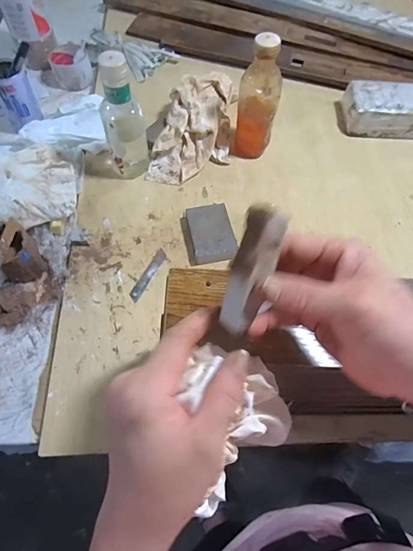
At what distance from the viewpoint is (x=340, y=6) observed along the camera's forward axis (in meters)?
0.86

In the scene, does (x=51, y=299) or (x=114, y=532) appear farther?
(x=51, y=299)

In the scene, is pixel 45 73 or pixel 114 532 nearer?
pixel 114 532

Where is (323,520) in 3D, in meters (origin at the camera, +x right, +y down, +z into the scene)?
(0.126, 0.263, 0.375)

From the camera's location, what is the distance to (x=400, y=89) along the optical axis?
69.8 cm

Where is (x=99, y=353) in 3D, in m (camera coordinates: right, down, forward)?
(-0.151, 0.111, 0.497)

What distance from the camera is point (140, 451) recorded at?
0.602 ft

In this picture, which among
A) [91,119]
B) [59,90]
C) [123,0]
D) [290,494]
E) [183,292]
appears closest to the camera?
[183,292]

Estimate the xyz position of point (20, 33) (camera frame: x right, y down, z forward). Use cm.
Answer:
(-39.2, -50.8, 73.7)

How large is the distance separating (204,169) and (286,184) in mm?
159

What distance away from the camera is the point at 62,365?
488mm

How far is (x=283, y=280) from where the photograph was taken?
0.20 meters

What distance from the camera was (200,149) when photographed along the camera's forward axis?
25.85 inches

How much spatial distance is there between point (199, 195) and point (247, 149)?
132mm

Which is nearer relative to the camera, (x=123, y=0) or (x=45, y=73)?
(x=45, y=73)

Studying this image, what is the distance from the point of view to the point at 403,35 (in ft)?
2.76

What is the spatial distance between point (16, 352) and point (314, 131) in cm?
66.7

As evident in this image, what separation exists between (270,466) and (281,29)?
1.27 metres

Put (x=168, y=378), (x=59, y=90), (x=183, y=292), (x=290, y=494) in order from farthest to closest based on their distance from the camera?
(x=290, y=494), (x=59, y=90), (x=183, y=292), (x=168, y=378)

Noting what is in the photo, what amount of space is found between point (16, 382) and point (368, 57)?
38.09 inches

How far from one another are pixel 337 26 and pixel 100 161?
67.8 cm

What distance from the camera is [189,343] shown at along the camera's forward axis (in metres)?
0.22

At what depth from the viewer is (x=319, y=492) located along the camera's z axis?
3.659ft
